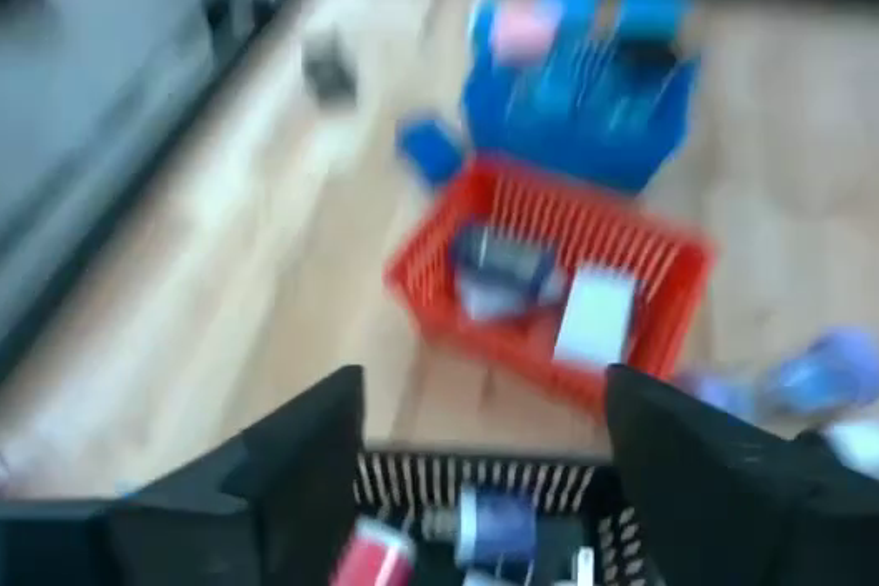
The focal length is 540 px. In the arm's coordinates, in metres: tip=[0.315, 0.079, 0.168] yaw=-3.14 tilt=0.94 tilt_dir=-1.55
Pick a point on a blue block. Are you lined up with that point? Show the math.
Blue block: at (428, 147)
Where the gripper would land, going straight down: (474, 529)
Gap right in the image ≈ -0.025 m
Gap up in the image ≈ 0.276 m
Image right, in the arm's axes = (cos(yaw), sin(yaw)) = (cos(-3.14), sin(-3.14)) = (-1.000, -0.002)
Image up, in the arm's axes = (-sin(yaw), cos(yaw)) = (0.002, -1.000)
Move = gap right × image right + gap up × image up = -0.025 × (-1.000, -0.002) + 0.276 × (0.002, -1.000) = (0.026, -0.276) m
New position = tip + move = (0.315, 0.079) + (0.026, -0.276) = (0.341, -0.197) m
Distance to move = √(0.026² + (-0.276)²) = 0.277 m
Lined up (within 0.02 m)? 0.277 ≥ 0.02, so no
